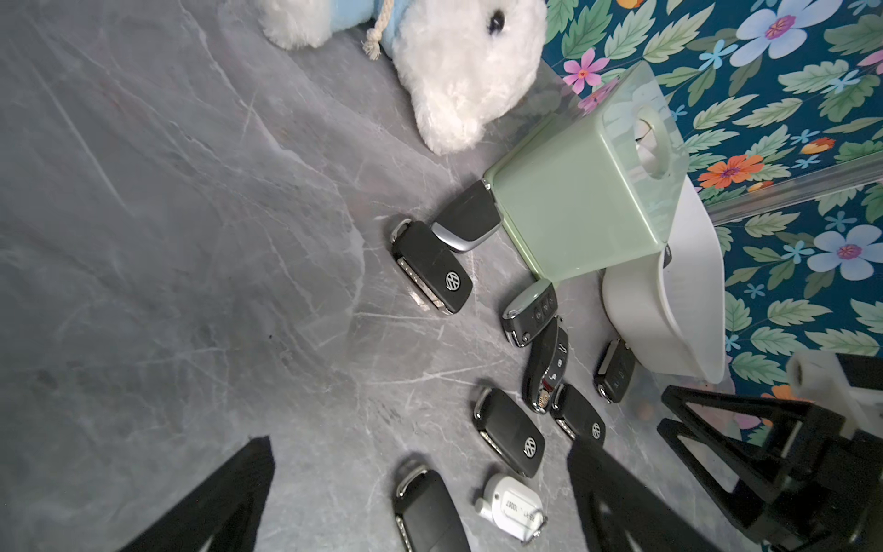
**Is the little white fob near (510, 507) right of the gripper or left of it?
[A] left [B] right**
B

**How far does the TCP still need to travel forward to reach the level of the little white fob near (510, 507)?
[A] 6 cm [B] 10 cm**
A

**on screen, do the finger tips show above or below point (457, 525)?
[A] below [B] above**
B

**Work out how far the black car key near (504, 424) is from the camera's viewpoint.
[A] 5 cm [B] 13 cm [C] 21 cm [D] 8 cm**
C

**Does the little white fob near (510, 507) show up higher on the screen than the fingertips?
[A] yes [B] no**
B

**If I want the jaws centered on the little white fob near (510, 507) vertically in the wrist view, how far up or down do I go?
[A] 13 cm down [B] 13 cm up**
A

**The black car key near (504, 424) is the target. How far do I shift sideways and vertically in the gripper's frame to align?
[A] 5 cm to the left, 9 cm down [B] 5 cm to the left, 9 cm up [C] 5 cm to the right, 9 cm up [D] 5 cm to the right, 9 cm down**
D

